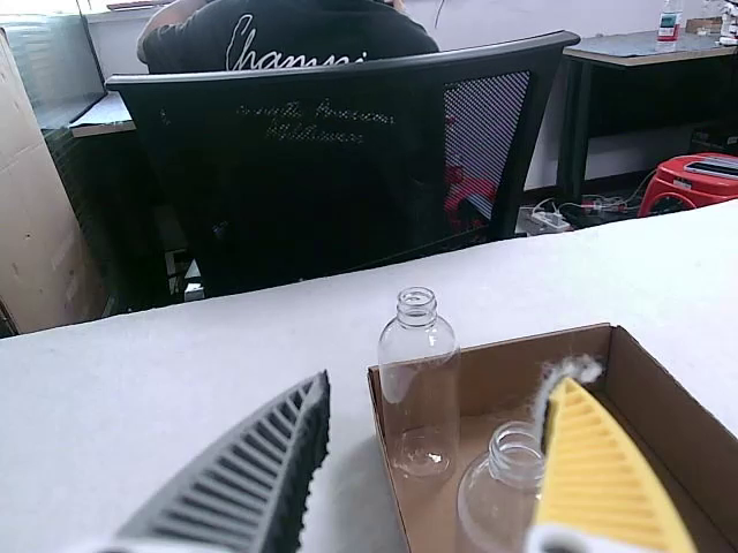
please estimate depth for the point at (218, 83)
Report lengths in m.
Close to 0.56 m.
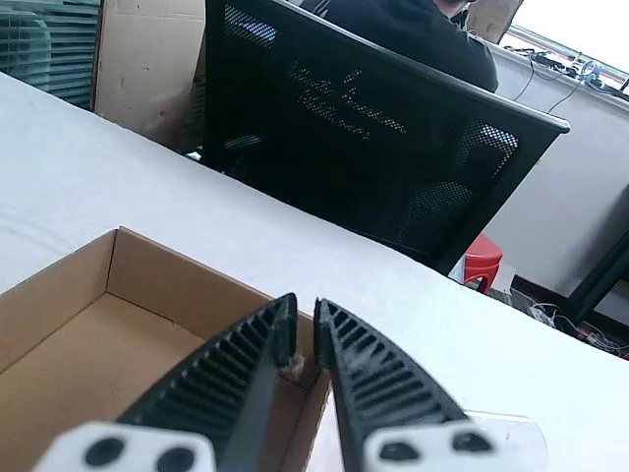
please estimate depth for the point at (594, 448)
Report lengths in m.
Close to 0.32 m.
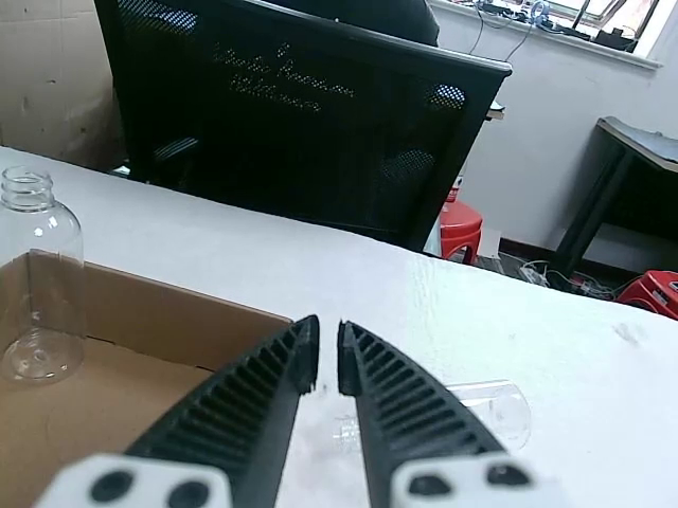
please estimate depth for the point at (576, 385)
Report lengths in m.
Close to 0.34 m.
